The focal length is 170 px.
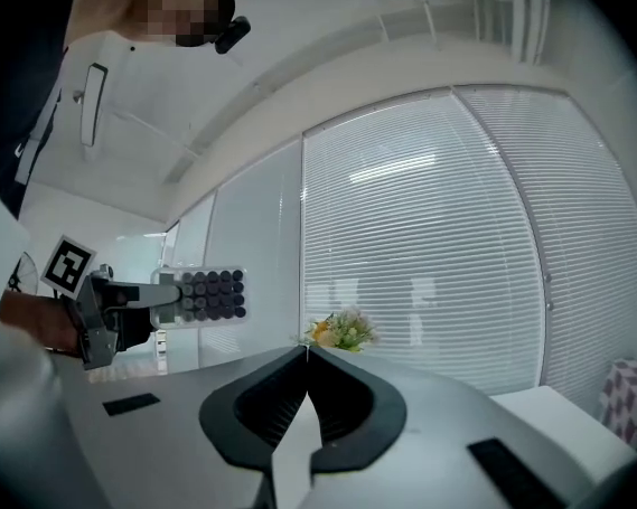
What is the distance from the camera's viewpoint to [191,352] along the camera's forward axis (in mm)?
1163

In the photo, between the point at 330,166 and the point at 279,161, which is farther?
the point at 279,161

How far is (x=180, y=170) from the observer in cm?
225.1

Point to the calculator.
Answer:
(209,294)

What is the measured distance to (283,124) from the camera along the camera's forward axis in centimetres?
119.1

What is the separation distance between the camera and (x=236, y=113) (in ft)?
5.402

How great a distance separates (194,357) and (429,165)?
2.124m

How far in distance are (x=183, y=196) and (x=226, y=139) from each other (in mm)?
1098

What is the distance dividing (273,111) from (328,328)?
188.5 centimetres

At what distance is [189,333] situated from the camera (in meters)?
1.224

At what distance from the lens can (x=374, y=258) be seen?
68.0 cm

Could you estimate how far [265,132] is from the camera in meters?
1.286

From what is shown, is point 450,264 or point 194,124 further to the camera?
point 194,124

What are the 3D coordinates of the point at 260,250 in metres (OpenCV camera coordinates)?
(-0.355, -0.028, 0.999)

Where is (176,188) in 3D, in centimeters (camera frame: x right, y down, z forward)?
(-256.0, -122.2, 241.2)

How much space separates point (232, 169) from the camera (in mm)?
1401

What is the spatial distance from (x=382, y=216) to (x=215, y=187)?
1.621m

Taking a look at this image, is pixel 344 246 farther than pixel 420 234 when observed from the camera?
Yes
